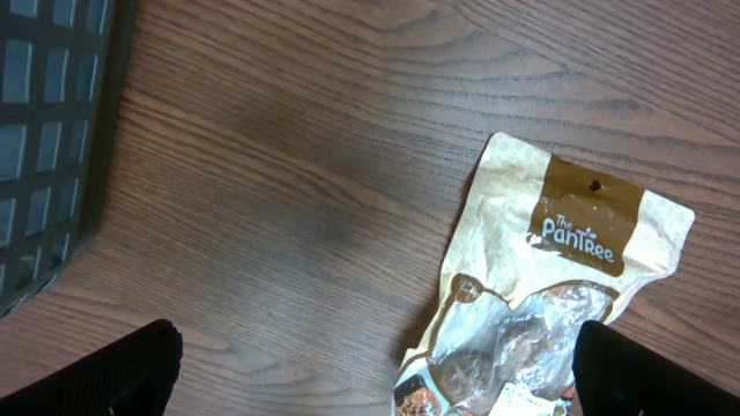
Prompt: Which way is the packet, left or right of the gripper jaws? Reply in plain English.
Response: Right!

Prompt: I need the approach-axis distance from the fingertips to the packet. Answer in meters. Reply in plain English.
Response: Roughly 0.144 meters.

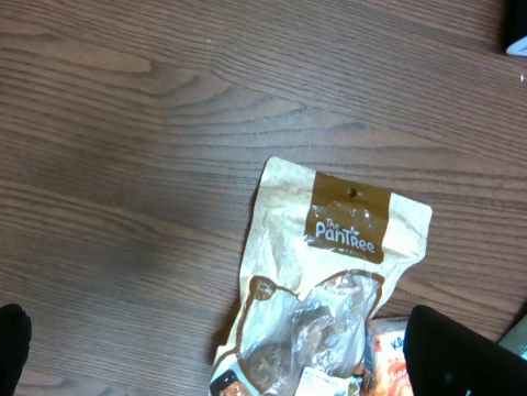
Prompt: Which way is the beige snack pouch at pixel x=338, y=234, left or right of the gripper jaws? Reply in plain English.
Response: Right!

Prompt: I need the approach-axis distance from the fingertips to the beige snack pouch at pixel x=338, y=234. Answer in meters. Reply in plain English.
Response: Roughly 0.176 meters.

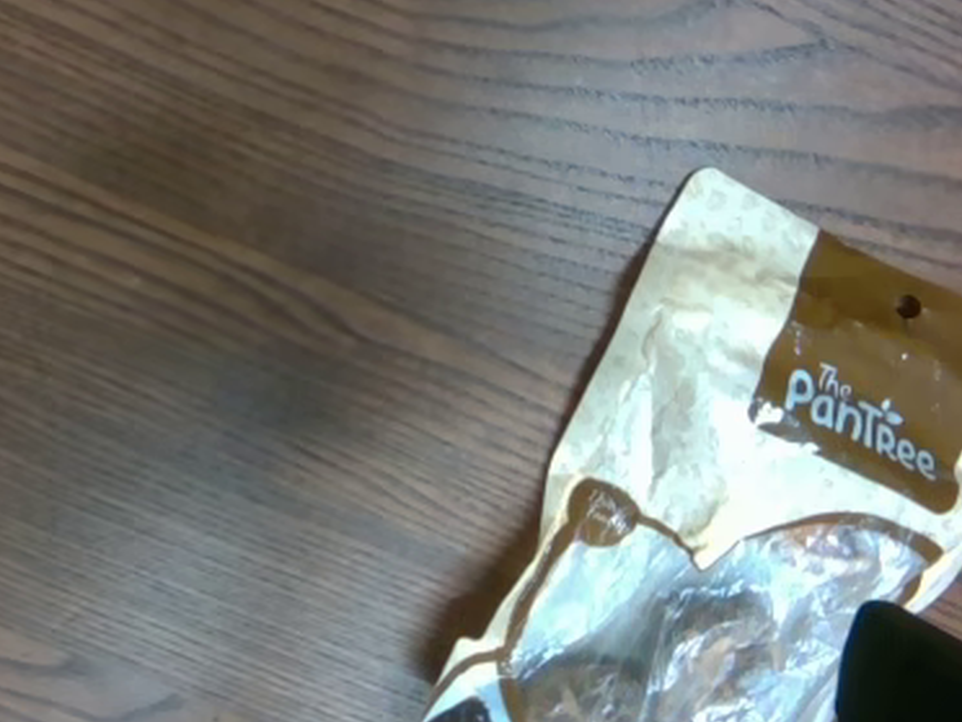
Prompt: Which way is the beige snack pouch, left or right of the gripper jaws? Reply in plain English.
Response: Right!

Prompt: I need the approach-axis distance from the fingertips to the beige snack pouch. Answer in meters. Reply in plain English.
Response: Roughly 0.139 meters.

